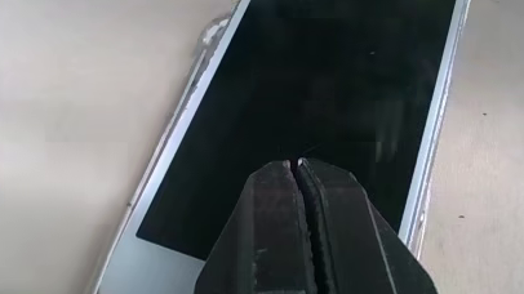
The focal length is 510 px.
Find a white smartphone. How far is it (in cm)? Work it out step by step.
Pixel: (327, 68)
Edge pixels: (192, 91), (424, 196)
Apparent size = √((424 - 192)² + (196 - 91)²) = 255 px
Physical size ≈ 5.7 cm
Depth = focal length × physical size / apparent size = 510 × 5.7 / 255 = 11.4 cm
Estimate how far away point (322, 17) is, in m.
0.131
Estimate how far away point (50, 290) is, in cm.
11.0
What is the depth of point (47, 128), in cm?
13.4
